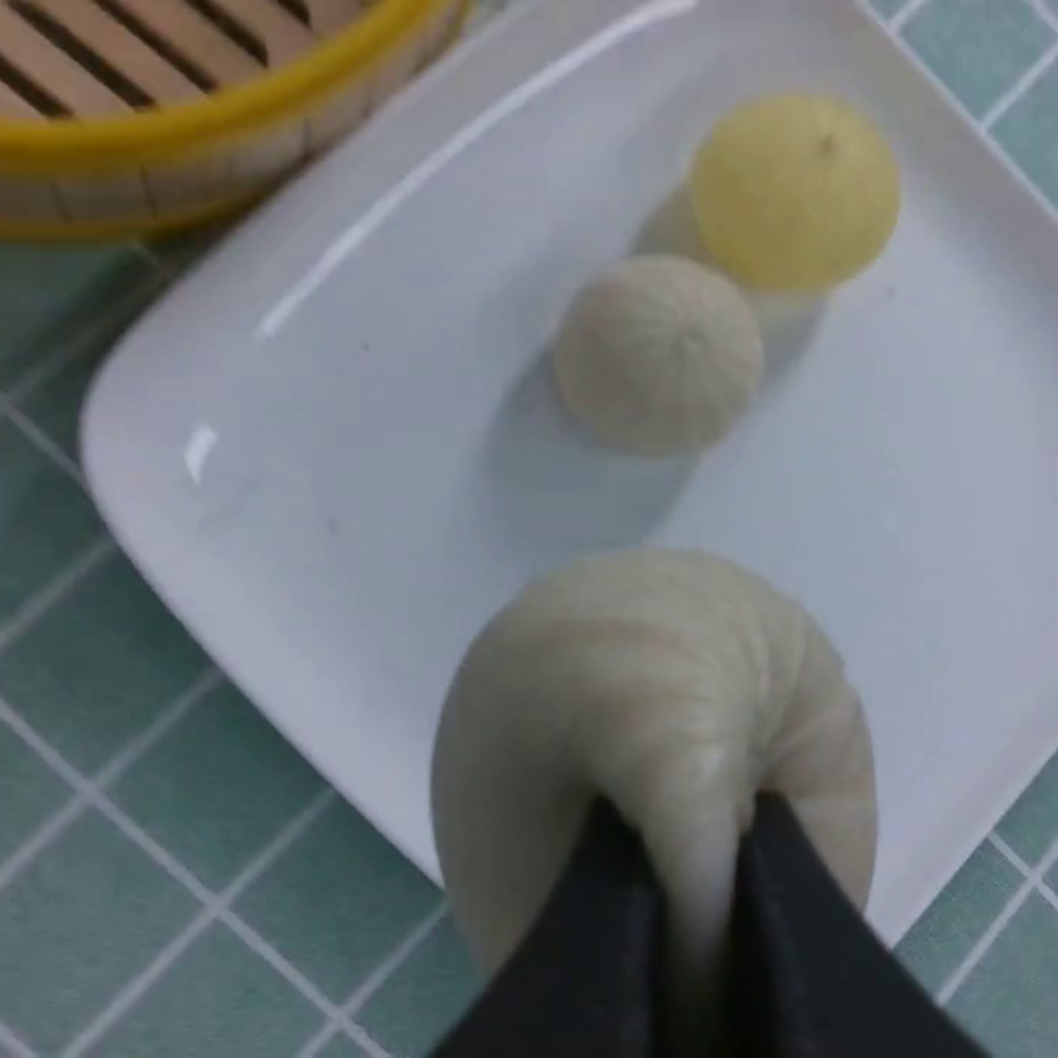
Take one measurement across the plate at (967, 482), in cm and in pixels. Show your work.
True size ≈ 23.0 cm
Opposite edges: (361, 133), (988, 830)
Apparent size = √((988 - 361)² + (830 - 133)²) = 938 px
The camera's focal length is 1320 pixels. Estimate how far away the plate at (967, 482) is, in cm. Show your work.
Depth = focal length · true size / apparent size = 1320 · 23.0 / 938 = 32.4 cm
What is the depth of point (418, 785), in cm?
30.1
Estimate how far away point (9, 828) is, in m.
0.282
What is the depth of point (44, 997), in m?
0.280
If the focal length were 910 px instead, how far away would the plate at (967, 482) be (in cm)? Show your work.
Depth = focal length · true size / apparent size = 910 · 23.0 / 938 = 22.3 cm
